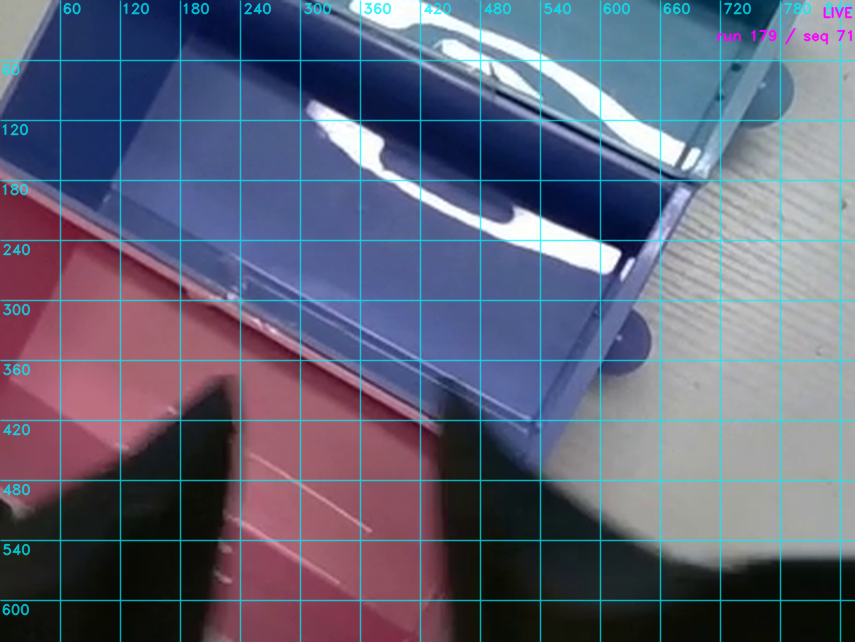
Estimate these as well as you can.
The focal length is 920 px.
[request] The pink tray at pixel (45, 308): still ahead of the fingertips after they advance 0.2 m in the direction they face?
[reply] no
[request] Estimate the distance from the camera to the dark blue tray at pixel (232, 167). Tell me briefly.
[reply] Around 0.299 m.
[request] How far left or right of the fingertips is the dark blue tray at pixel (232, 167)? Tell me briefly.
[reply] About 0.040 m left.
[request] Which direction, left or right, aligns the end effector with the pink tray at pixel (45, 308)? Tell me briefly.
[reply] Left, as far as I can tell.
